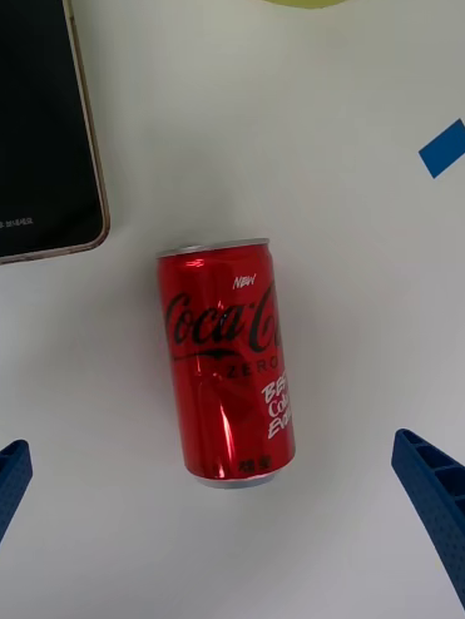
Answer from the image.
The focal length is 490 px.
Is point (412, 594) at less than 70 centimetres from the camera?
Yes.

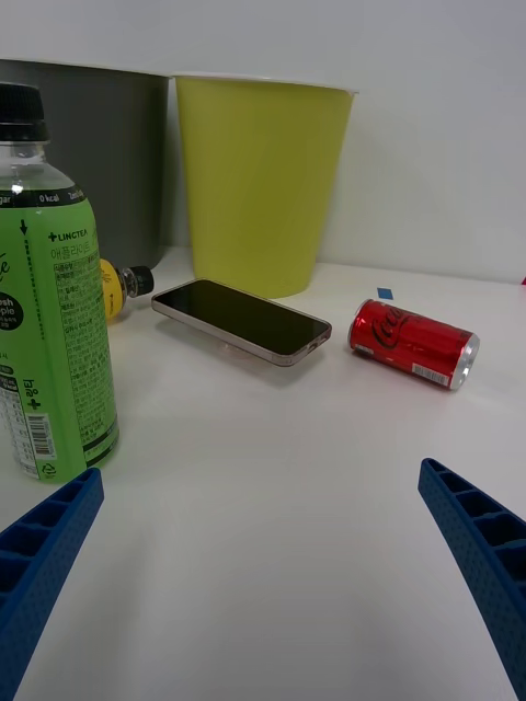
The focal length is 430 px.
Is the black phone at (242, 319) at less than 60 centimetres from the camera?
Yes.

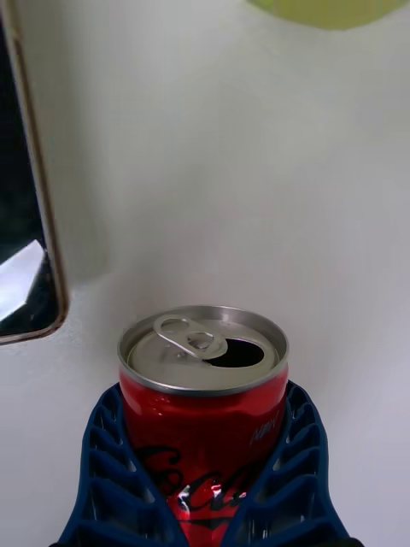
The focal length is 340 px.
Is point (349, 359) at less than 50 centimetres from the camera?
Yes.

